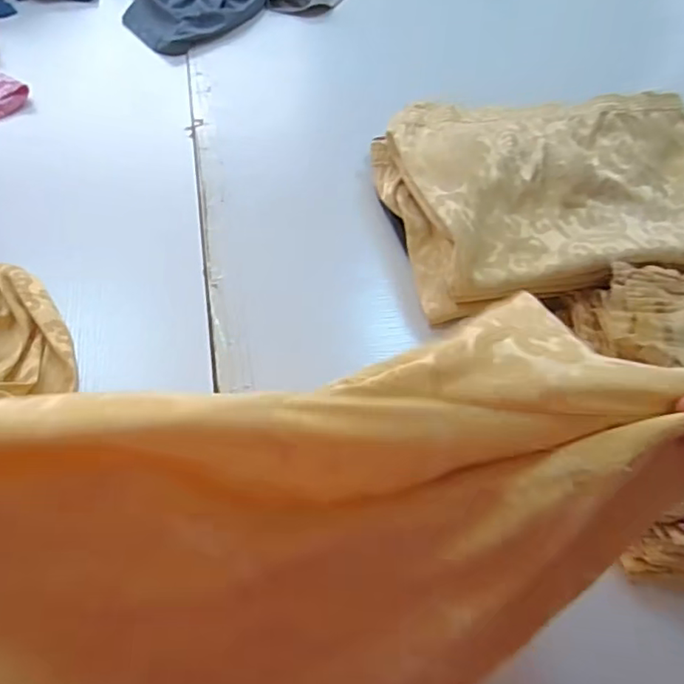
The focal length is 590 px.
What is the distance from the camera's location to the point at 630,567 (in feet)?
1.903

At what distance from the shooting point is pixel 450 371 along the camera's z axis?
0.344 meters

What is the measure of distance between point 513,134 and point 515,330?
423 mm

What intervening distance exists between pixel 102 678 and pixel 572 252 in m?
0.575

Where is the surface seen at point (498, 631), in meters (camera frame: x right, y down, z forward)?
(0.093, 0.174, 0.385)

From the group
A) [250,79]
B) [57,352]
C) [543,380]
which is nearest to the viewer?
[543,380]

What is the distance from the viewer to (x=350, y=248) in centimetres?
75.6

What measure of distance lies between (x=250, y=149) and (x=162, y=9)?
357mm

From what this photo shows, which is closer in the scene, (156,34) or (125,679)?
(125,679)

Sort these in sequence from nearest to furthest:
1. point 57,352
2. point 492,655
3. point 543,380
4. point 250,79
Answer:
1. point 543,380
2. point 492,655
3. point 57,352
4. point 250,79

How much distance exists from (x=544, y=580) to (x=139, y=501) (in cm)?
24.1

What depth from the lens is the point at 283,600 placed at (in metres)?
0.383

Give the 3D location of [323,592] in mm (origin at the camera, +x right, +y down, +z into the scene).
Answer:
(-14, 155, 384)

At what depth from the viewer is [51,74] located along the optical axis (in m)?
0.840

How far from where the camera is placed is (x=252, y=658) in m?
0.387

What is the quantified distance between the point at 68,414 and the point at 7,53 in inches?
32.95

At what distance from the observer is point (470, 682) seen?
40.8cm

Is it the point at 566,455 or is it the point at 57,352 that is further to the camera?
the point at 57,352

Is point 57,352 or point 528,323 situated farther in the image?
point 57,352

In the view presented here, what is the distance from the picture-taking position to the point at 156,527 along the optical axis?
0.354 meters

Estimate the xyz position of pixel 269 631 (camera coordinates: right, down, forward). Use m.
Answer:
(-0.048, 0.180, 0.385)

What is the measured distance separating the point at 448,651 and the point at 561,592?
0.078 meters

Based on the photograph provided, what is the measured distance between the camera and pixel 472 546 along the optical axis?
36.1cm
